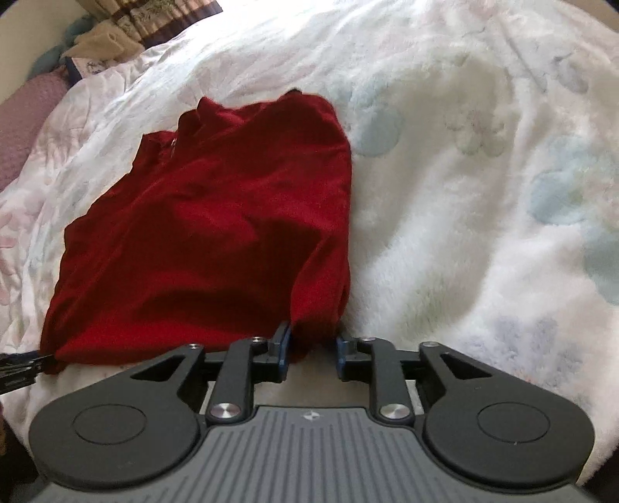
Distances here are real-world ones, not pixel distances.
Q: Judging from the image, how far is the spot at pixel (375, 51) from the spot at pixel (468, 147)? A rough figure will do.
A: 0.22 m
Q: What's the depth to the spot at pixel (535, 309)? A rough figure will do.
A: 0.12 m
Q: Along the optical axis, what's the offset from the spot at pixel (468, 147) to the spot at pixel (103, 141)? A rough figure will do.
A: 0.36 m
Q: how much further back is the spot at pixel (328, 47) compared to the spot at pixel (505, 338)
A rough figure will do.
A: 0.23 m
